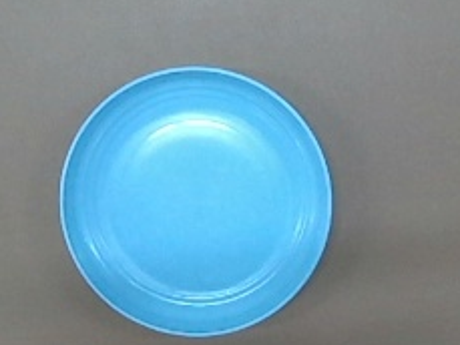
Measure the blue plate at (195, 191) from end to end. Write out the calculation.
True size: about 19.4 cm
Edge pixels: (61, 202), (330, 202)
Apparent size = 330 - 61 = 269 px
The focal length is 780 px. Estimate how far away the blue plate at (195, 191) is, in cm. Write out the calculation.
Distance from the camera = focal length * true size / apparent size = 780 * 19.4 / 269 = 56.3 cm
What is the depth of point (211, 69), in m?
0.547
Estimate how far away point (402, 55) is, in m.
0.571
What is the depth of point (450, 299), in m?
0.592
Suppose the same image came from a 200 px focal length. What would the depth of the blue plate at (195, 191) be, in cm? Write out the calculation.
Distance from the camera = focal length * true size / apparent size = 200 * 19.4 / 269 = 14.4 cm
